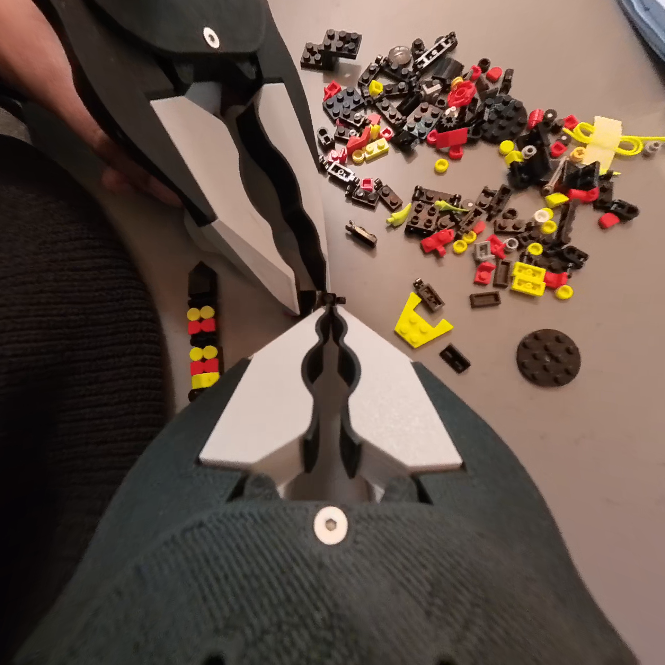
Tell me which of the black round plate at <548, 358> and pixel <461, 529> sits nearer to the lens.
Pixel <461, 529> is in front.
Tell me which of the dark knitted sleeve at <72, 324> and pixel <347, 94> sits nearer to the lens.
The dark knitted sleeve at <72, 324> is in front.
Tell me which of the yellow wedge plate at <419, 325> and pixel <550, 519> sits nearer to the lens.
Pixel <550, 519> is in front.
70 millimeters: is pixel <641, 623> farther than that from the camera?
yes
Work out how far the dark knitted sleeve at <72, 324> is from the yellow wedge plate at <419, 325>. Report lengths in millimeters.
approx 182 millimeters
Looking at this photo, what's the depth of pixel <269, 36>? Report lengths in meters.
I'd estimate 0.126 meters.
